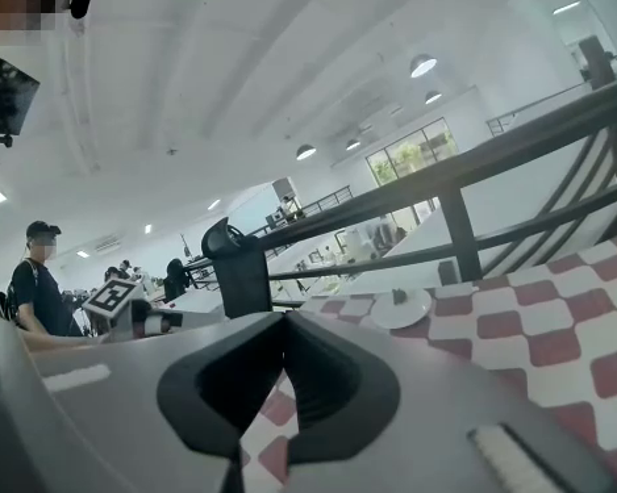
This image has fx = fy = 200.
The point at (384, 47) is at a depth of 2.94 m.
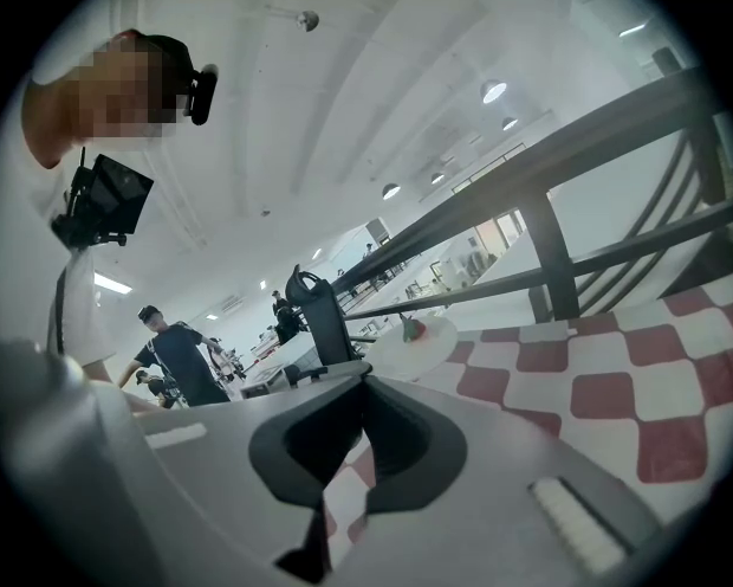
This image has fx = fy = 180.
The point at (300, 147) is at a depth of 2.90 m.
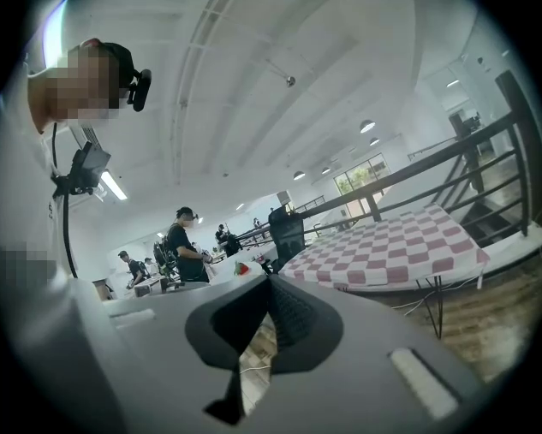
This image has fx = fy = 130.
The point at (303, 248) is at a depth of 1.40 m.
